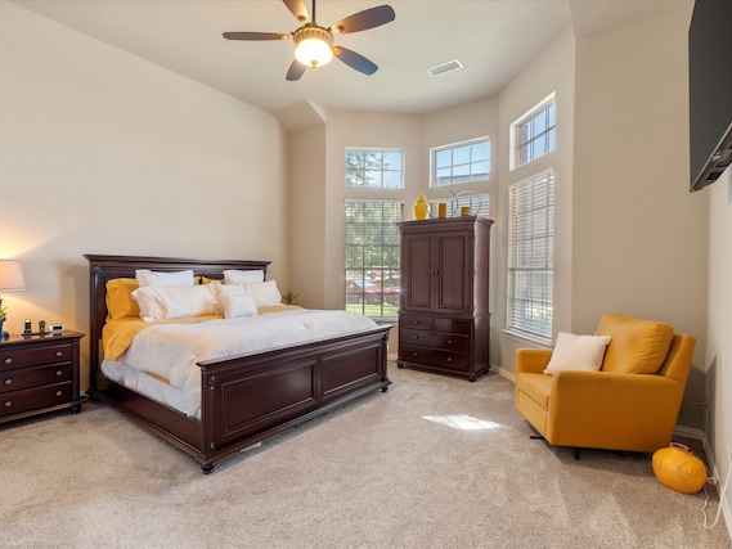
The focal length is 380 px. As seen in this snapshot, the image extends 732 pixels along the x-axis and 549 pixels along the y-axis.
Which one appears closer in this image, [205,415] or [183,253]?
[205,415]

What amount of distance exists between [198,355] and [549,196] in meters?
3.71

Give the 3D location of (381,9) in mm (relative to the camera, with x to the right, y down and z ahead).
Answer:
(101, -1737, 2512)

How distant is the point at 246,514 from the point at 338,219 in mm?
4223

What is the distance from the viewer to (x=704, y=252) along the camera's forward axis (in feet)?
9.92

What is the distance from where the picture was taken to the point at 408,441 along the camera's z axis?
2948 millimetres

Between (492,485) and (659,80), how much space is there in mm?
3400

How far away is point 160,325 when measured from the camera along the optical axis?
316 cm

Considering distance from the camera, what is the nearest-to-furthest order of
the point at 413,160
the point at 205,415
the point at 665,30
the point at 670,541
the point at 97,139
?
the point at 670,541 < the point at 205,415 < the point at 665,30 < the point at 97,139 < the point at 413,160

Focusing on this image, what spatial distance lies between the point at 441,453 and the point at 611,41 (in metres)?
3.74

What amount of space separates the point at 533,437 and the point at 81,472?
3167 mm

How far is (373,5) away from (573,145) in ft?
7.23

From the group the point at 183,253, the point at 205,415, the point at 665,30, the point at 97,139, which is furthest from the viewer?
the point at 183,253

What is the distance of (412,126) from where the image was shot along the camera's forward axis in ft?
18.7

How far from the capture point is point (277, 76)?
4674mm

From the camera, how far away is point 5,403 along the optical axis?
3049mm

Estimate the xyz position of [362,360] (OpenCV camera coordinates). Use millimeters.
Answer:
(-40, 873, 3881)

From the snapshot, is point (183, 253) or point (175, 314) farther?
point (183, 253)

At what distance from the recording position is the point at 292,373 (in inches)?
122

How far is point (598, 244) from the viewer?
3.44 metres

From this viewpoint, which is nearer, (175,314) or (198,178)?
(175,314)

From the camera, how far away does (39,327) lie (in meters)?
3.54

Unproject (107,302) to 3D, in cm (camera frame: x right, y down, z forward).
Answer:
(-259, 28, 384)
